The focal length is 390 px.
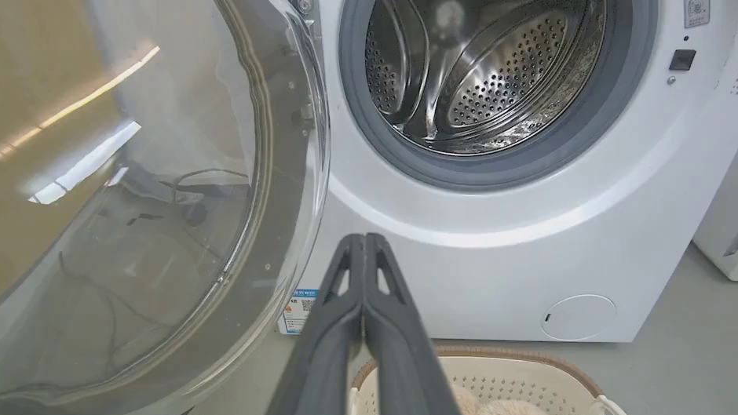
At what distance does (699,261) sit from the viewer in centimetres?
84.1

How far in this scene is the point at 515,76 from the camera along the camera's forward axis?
2.430 feet

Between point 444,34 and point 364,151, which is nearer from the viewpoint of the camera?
point 364,151

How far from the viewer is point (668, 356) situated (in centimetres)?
63.9

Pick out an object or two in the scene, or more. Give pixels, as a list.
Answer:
- door (68, 184)

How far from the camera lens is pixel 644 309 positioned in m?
0.59

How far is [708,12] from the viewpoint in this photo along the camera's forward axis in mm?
383

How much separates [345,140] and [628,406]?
59.0cm

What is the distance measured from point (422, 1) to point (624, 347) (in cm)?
73.5

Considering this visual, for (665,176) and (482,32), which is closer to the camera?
(665,176)

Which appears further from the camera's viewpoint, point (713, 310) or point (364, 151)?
point (713, 310)

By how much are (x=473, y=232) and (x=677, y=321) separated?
50.3 centimetres

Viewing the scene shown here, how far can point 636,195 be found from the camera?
0.48 meters

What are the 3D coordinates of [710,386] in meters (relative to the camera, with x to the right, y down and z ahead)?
(0.559, 0.293, 0.587)

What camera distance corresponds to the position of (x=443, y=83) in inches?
31.91

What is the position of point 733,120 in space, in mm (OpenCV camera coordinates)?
(417, -101, 421)

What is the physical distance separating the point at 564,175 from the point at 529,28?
365 millimetres

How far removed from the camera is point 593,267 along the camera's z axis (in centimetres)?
54.8
